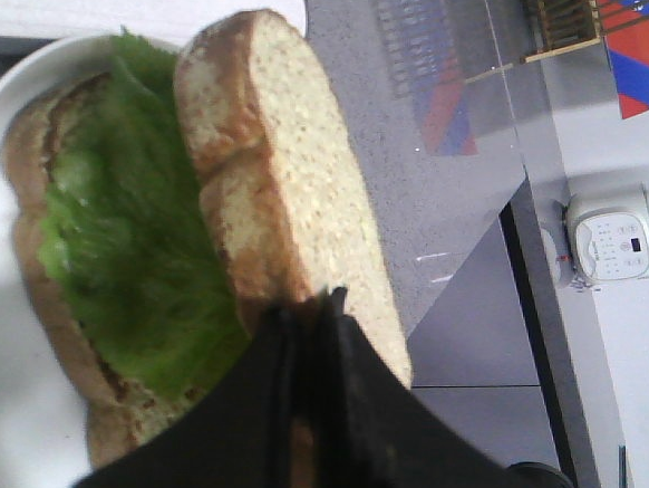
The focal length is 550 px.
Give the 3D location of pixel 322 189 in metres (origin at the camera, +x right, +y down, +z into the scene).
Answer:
(0.000, -0.014, 0.142)

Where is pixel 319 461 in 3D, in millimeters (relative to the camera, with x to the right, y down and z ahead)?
(-1, 42, 107)

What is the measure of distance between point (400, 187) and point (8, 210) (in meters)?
0.319

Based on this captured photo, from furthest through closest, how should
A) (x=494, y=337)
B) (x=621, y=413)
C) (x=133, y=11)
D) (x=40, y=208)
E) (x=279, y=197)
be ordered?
(x=621, y=413) > (x=494, y=337) > (x=133, y=11) > (x=40, y=208) > (x=279, y=197)

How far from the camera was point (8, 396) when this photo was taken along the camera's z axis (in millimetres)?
148

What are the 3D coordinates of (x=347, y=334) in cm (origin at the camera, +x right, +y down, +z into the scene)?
(0.5, 1.8, 10.9)

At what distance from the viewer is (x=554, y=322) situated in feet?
3.293

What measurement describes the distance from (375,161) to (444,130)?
19.5 centimetres

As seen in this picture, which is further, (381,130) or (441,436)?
(381,130)

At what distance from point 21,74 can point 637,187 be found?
1292 millimetres

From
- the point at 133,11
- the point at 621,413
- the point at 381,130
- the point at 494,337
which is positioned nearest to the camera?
the point at 133,11

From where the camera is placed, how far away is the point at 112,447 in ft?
0.523

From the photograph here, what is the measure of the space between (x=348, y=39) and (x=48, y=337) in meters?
0.307

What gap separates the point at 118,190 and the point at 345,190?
0.217ft

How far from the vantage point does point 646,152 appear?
136.6 cm

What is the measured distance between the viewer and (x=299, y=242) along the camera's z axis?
0.120 metres

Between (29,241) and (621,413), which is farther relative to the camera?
(621,413)

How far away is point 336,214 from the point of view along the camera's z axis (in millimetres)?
147

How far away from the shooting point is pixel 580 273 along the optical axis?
1226mm

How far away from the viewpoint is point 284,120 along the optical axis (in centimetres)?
12.9

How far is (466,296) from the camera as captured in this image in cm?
105.4

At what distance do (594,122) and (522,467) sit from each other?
3.596 ft

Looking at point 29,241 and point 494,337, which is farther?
point 494,337
